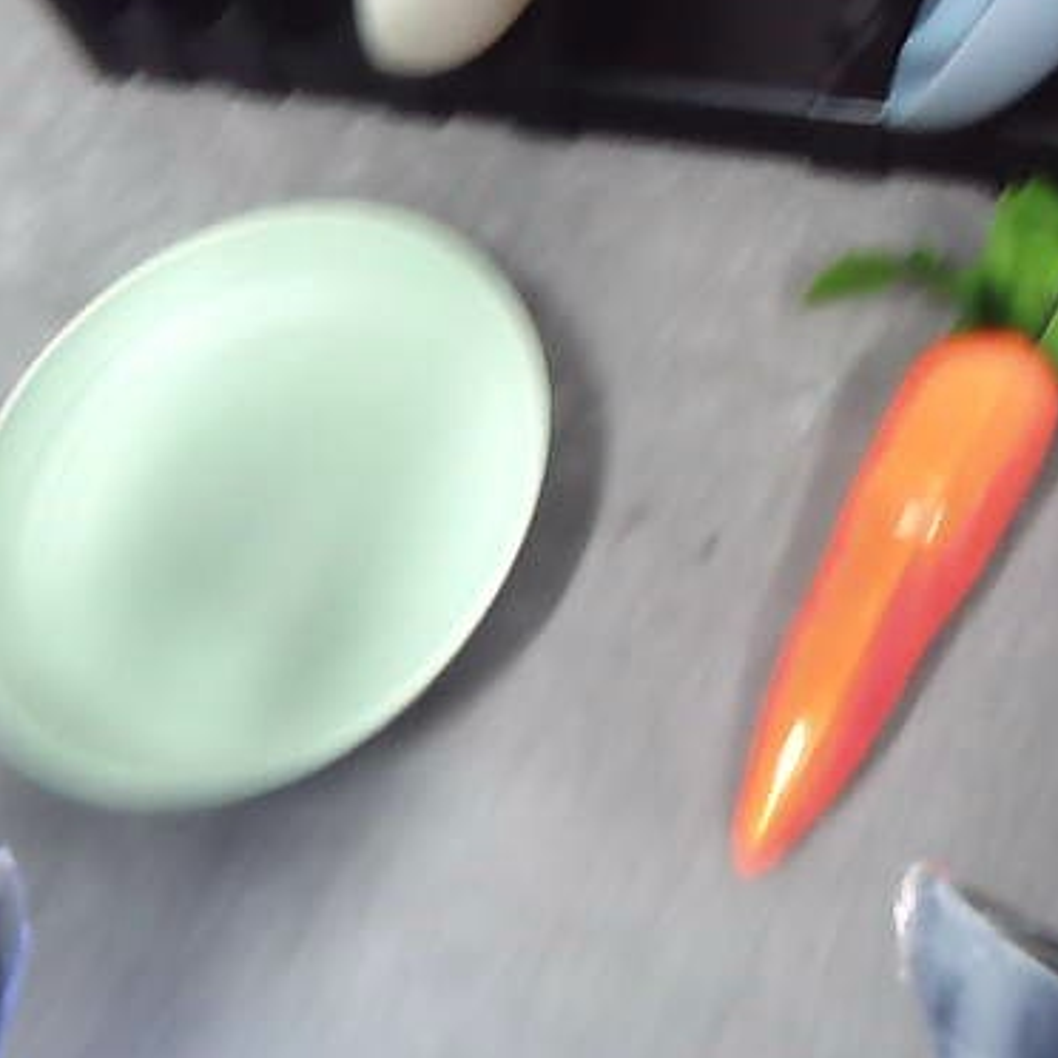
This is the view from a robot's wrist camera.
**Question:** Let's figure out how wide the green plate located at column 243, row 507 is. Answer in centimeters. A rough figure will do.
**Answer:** ~21cm

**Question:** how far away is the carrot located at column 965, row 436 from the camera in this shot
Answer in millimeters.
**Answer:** ~311mm

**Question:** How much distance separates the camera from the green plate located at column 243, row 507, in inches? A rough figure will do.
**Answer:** ~16in

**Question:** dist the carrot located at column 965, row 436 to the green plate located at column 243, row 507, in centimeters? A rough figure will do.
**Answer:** ~22cm

